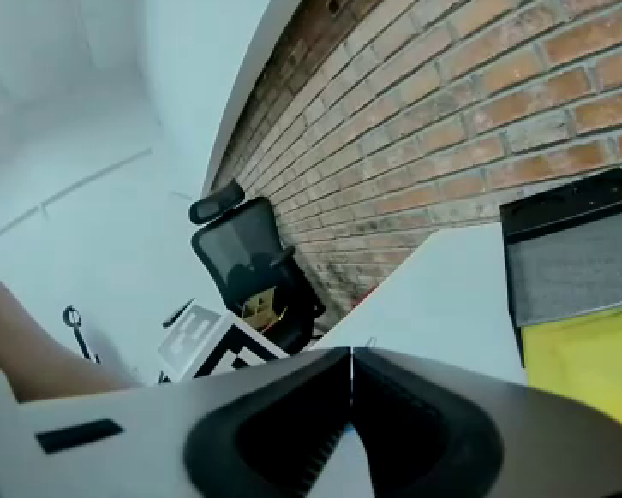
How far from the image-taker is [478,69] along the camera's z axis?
32.2 centimetres

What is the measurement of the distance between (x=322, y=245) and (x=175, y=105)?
4.336ft

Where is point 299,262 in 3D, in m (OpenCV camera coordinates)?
(-0.071, 0.082, 1.539)

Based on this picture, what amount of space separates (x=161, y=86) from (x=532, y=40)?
2064 mm

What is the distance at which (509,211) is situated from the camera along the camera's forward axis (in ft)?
1.010

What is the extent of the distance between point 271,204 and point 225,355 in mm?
1238

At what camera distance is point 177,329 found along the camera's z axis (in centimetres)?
20.7

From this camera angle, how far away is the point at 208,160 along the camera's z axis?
55.89 inches

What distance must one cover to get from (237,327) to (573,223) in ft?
1.190

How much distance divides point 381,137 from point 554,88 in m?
0.399

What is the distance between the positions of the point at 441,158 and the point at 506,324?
1.237ft

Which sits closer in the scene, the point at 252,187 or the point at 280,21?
the point at 280,21

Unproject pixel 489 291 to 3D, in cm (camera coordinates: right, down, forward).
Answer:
(24.6, 6.7, 31.2)

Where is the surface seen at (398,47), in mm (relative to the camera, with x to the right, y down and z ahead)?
(167, -414, 413)

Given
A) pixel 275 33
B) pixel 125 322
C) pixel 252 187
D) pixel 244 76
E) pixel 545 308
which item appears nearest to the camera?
pixel 545 308

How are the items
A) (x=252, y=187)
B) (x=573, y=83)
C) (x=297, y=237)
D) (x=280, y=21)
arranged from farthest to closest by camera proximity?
(x=252, y=187), (x=297, y=237), (x=280, y=21), (x=573, y=83)

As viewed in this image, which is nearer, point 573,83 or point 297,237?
point 573,83

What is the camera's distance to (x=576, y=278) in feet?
0.529

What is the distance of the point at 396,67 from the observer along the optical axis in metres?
0.444

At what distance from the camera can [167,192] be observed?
2142mm

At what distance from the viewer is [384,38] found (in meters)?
0.422

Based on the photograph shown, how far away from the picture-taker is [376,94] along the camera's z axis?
52.5cm

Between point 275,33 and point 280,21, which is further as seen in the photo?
point 275,33
